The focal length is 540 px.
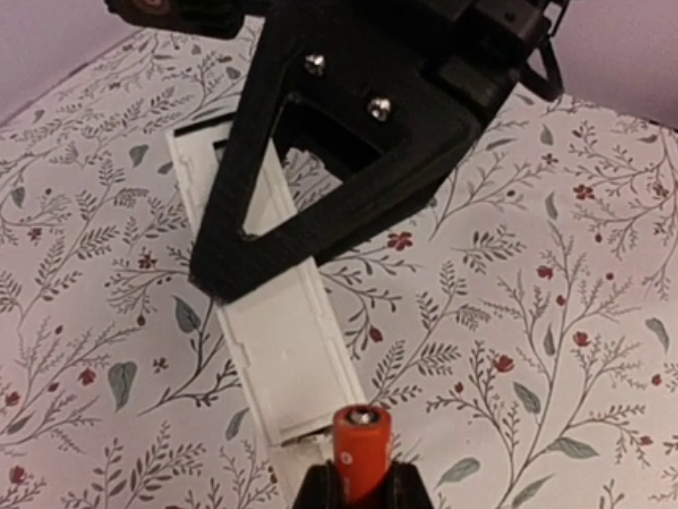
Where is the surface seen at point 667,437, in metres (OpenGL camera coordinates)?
(0.192, -0.112, -0.267)

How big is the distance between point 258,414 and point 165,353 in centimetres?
21.3

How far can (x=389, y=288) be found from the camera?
35.2 cm

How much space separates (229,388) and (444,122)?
22.7 centimetres

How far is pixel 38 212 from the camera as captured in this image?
1.344 ft

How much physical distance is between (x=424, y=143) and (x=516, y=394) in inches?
8.45

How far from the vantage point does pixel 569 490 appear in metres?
0.255

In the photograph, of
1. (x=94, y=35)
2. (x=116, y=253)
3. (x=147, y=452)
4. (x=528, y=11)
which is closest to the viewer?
(x=528, y=11)

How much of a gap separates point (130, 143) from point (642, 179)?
46.2 centimetres

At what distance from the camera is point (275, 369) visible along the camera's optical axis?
133mm

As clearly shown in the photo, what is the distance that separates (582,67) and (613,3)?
8.4 centimetres

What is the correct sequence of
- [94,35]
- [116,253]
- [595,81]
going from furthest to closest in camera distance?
1. [94,35]
2. [595,81]
3. [116,253]

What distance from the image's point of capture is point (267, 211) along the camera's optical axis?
14.3 cm

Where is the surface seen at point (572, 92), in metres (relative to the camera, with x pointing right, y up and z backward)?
(0.267, 0.182, -0.557)

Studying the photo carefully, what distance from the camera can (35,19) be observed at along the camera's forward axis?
0.518 metres

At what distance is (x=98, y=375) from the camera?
0.311 meters

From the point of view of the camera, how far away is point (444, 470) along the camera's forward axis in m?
0.270

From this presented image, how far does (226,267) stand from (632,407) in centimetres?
26.8

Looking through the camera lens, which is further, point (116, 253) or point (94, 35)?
point (94, 35)

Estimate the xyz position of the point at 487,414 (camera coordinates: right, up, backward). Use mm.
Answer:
(83, -92, -290)

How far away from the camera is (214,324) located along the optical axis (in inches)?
13.23

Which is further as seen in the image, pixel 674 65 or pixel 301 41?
pixel 674 65
